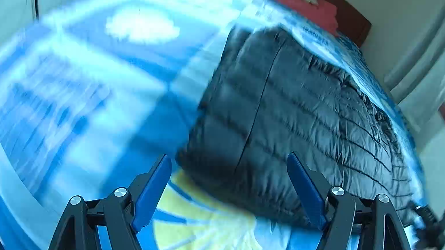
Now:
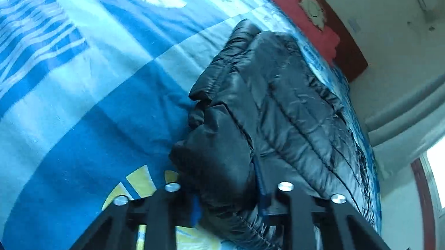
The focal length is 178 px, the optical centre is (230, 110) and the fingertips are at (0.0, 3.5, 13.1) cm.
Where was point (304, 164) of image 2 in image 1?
[316, 138]
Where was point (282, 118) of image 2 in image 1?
[288, 104]
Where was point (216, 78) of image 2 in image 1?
[214, 89]
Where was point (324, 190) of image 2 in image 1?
[341, 157]
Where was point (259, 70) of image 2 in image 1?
[249, 73]
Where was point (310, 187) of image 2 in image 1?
[327, 158]
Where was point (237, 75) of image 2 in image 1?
[226, 85]
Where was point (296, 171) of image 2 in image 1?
[312, 145]
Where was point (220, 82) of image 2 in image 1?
[215, 93]
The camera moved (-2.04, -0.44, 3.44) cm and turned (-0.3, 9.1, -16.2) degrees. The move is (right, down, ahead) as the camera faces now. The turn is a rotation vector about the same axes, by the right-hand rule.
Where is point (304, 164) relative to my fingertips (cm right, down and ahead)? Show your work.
In image 1: (316, 138)
Lens distortion: large, but it mostly cancels out here
Without the rotation = (316, 138) rotated by (0.3, -9.1, 16.2) degrees = (273, 153)
Shift in x = 273 - 304 = -31 px
Pixels from centre = 273 - 230 = 43 px
Depth = (focal length * move right - pixels from centre * move ahead) / shift = (178 * (-2.04) - 43 * 3.44) / (-31) = (-363.12 - 147.92) / (-31) = -511.04 / (-31) = 16.5 cm
Right of the camera ~ 7.5 cm
Down from the camera ~ 5.5 cm
From the fingertips = (right, down, depth) - fingertips = (7.5, 5.5, 16.5) - (0.0, 3.5, 13.1) = (7.5, 2.0, 3.4) cm
Would closing now pinch that exact spot? no
